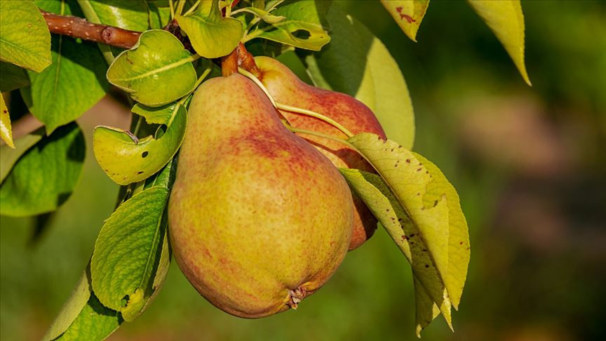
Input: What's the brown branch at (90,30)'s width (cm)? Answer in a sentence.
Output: The brown branch at (90,30) measures 0.7 centimetres across.
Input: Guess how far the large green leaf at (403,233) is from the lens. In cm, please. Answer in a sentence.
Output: The estimated depth of the large green leaf at (403,233) from the camera is 48.3 centimetres.
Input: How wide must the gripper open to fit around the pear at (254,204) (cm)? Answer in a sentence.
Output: The true width of the pear at (254,204) is 6.8 centimetres.
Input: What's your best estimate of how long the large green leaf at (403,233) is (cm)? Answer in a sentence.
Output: The longest visible dimension of the large green leaf at (403,233) is 8.6 centimetres.
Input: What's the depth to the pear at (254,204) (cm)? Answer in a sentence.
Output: From the lens, the pear at (254,204) is about 43.9 centimetres away.
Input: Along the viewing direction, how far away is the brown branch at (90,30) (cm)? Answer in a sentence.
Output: The brown branch at (90,30) lies at roughly 50.6 centimetres from the camera.
